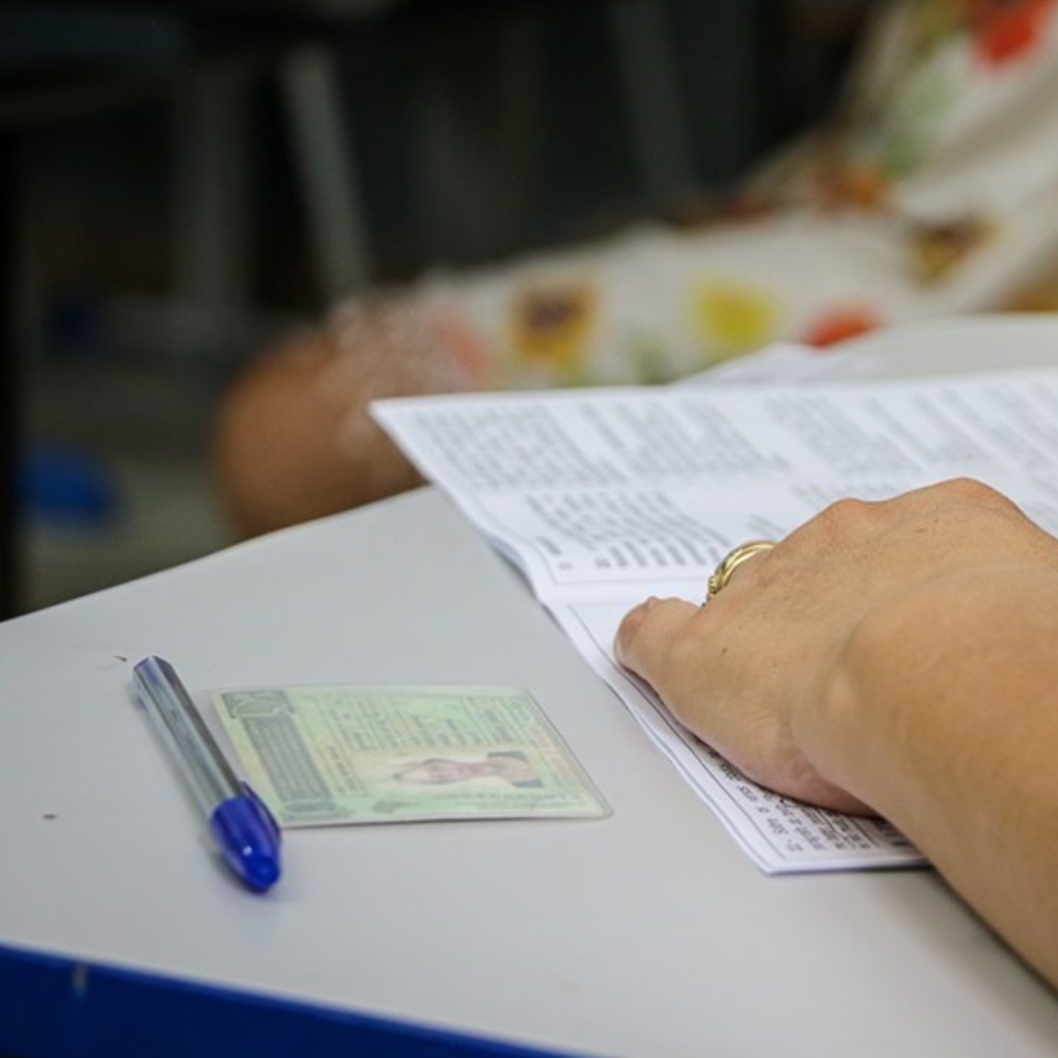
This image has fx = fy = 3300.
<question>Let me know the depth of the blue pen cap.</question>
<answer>Its depth is about 96 cm.</answer>
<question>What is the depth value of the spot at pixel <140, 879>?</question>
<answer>About 96 cm.</answer>
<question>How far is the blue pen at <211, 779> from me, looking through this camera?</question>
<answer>100 cm.</answer>
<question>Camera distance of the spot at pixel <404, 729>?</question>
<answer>Approximately 107 cm.</answer>
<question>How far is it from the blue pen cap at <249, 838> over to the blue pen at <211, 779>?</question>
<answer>Roughly 4 cm.</answer>
